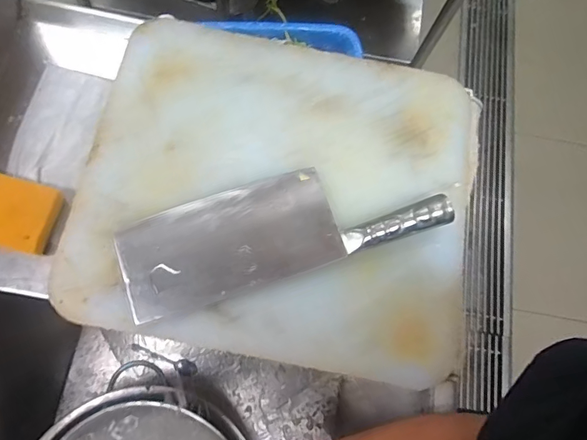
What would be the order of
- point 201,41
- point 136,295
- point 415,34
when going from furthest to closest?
point 415,34 → point 201,41 → point 136,295

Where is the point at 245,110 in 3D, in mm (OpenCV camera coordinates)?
(-52, -119, 478)

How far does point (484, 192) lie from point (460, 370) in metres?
0.58

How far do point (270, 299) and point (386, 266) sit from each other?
0.12m

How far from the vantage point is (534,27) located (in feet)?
6.67

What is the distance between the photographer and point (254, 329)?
416 mm

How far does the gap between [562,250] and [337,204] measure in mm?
1649

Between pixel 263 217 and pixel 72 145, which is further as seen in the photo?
pixel 72 145

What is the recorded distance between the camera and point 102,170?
446 millimetres

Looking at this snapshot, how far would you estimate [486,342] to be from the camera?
137.9cm

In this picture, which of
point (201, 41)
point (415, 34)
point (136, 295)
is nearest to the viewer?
point (136, 295)

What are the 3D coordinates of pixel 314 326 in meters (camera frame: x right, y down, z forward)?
(0.020, 0.101, 0.425)

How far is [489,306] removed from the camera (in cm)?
141.2

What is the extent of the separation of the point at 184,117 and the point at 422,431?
377 millimetres

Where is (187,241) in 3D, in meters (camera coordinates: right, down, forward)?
(-0.105, 0.021, 0.434)

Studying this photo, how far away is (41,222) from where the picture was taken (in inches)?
17.56

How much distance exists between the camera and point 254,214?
1.458ft

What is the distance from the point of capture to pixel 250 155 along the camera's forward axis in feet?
1.53

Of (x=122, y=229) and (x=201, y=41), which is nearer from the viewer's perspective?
(x=122, y=229)

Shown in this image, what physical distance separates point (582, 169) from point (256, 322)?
1756 millimetres

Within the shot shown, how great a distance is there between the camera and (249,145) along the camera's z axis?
47.0 centimetres

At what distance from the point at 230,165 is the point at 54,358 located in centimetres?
56.1

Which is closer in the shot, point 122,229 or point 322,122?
point 122,229
